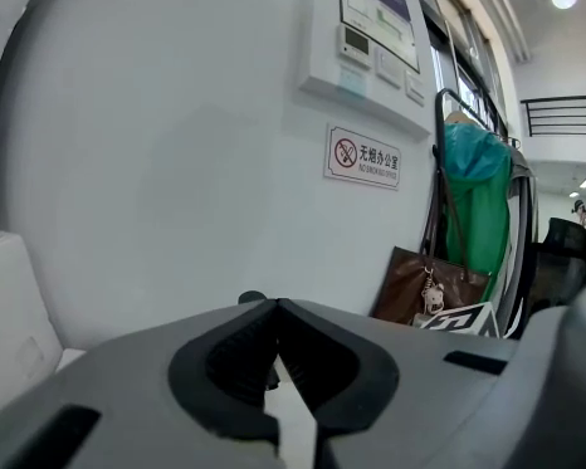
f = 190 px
Seen from the camera, the wall @ (161, 138) lies at a depth of 23.2 centimetres.
distance from the wall @ (161, 138) to point (224, 111) is roughly 11.4 centimetres
Measured from the camera, point (343, 68) is 28.7 centimetres away.
The image puts point (282, 116) at a depth of 30.8 centimetres.
